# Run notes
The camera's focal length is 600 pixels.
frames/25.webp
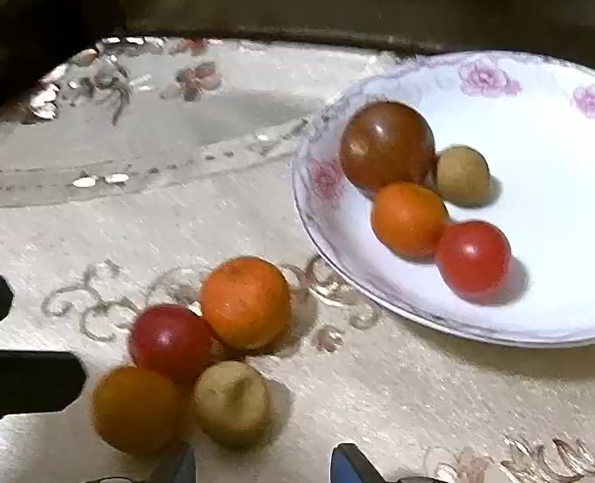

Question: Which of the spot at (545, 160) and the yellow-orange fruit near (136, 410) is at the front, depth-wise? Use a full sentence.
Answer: Depth-wise, of the spot at (545, 160) and the yellow-orange fruit near (136, 410), the nearer is the yellow-orange fruit near (136, 410).

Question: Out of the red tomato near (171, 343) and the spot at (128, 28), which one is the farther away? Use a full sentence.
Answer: For the red tomato near (171, 343) versus the spot at (128, 28), the deeper object is the spot at (128, 28).

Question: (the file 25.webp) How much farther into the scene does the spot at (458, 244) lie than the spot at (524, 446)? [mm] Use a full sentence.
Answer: With the spot at (524, 446) set to zero depth, the spot at (458, 244) sits at 28 mm.

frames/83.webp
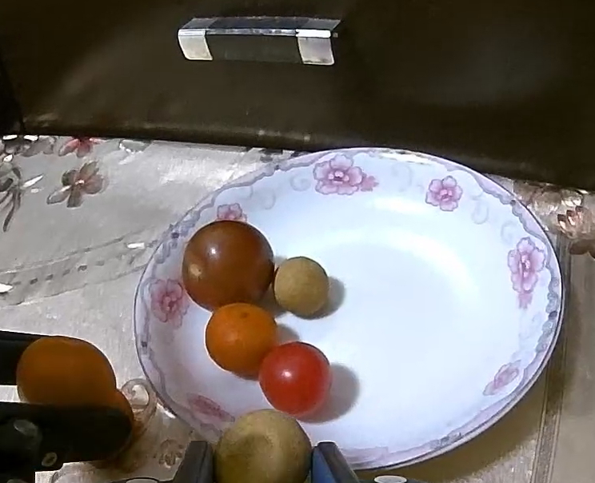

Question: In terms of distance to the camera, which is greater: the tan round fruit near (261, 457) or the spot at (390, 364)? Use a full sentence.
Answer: In terms of distance to the camera, between the tan round fruit near (261, 457) and the spot at (390, 364) the larger belongs to the spot at (390, 364).

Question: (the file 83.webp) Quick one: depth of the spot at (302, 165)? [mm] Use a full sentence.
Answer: The estimated depth of the spot at (302, 165) from the camera is 314 mm.

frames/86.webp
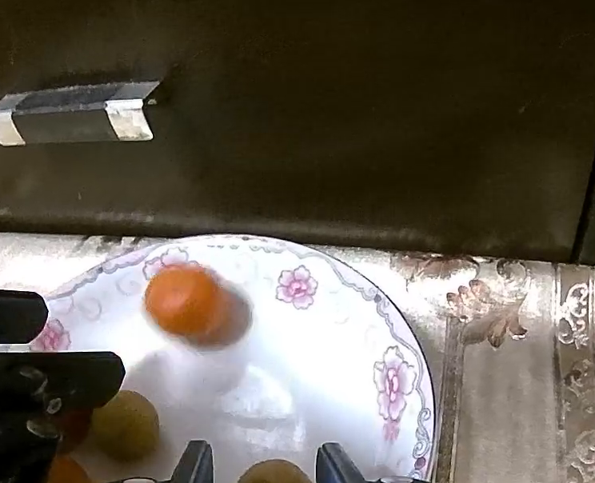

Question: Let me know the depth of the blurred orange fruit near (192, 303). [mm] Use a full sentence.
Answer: The blurred orange fruit near (192, 303) lies at roughly 233 mm from the camera.

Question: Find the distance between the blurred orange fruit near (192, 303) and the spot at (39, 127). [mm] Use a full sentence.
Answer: The real-world distance between the blurred orange fruit near (192, 303) and the spot at (39, 127) is approximately 111 mm.

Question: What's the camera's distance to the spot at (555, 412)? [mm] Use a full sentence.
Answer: The camera is separated from the spot at (555, 412) by 204 mm.

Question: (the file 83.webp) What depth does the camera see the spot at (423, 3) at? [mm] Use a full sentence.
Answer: The spot at (423, 3) appears at a camera distance of 275 mm.

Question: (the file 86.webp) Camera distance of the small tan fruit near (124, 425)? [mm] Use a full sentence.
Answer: The picture puts the small tan fruit near (124, 425) at a depth of 198 mm.

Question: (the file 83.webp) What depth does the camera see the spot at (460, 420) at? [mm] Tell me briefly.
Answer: The spot at (460, 420) sits 194 mm from the camera.

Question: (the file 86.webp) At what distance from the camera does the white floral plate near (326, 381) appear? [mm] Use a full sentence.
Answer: The camera sees the white floral plate near (326, 381) at a depth of 217 mm.

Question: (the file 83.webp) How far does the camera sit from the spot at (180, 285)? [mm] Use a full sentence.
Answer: Relative to the camera, the spot at (180, 285) sits at a depth of 273 mm.

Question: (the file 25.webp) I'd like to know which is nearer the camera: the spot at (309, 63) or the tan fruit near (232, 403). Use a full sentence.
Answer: Measured from the camera, the closer of the spot at (309, 63) and the tan fruit near (232, 403) is the tan fruit near (232, 403).

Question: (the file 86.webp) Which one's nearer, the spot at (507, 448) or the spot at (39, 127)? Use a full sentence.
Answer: Out of the spot at (507, 448) and the spot at (39, 127), closest to the camera is the spot at (507, 448).

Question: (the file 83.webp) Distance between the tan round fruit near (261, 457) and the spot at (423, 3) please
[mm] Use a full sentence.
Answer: The vector from the tan round fruit near (261, 457) to the spot at (423, 3) has a length of 235 mm.

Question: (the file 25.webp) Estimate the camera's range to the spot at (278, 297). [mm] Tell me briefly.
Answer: The scene depth at the spot at (278, 297) is 218 mm.

